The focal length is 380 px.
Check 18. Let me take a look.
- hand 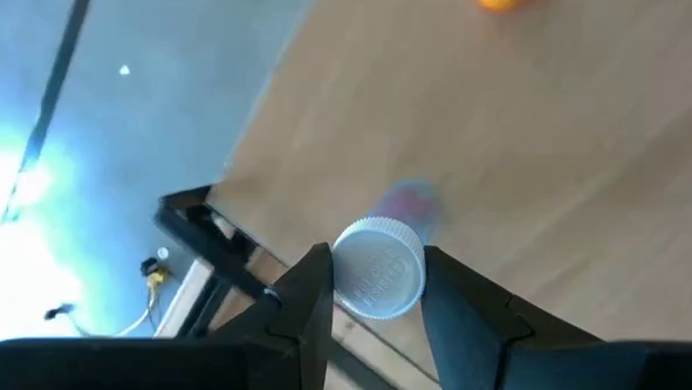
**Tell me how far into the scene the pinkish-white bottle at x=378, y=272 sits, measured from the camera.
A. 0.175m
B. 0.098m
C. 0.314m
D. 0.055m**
B

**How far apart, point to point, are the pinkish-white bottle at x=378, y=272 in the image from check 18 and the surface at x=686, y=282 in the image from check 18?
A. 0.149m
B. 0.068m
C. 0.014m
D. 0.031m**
A

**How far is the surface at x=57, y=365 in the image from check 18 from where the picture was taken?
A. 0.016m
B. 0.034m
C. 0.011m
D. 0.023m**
B

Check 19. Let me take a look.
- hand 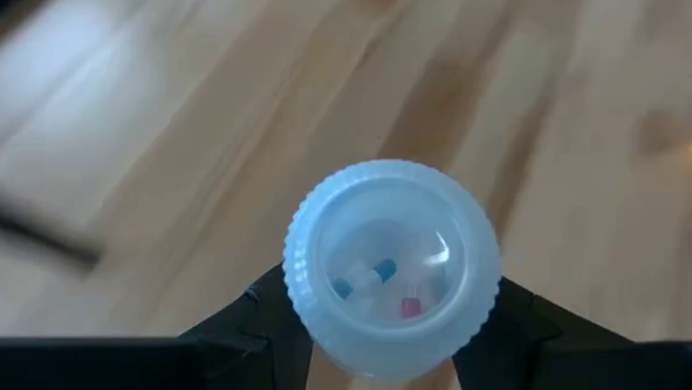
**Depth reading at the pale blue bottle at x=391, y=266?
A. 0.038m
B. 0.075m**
B

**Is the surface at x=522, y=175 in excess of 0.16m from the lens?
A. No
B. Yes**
B

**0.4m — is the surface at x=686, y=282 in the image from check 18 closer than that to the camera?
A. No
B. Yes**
B

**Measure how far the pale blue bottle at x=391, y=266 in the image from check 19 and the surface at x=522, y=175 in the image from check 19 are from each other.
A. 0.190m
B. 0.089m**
A

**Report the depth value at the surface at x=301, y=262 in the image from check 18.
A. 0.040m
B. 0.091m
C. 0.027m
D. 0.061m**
B

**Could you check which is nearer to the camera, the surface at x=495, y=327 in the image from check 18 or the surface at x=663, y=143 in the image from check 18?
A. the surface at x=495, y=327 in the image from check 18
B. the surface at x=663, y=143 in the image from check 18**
A

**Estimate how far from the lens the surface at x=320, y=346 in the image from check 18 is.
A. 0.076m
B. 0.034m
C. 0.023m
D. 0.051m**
A

